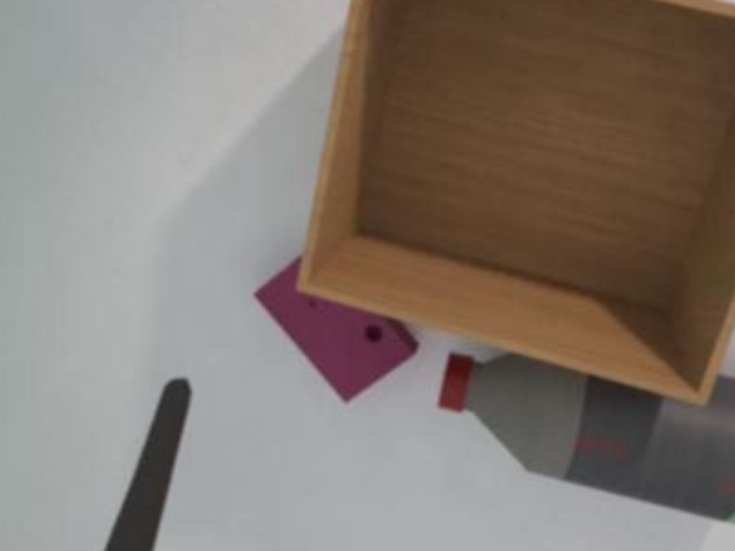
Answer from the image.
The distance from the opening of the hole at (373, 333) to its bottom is 11 mm.
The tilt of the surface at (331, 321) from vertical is 90°.
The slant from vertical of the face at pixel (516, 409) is 54°.
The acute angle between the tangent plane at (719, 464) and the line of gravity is 75°.
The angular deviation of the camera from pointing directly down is 24°.
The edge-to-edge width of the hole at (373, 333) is 10 mm.
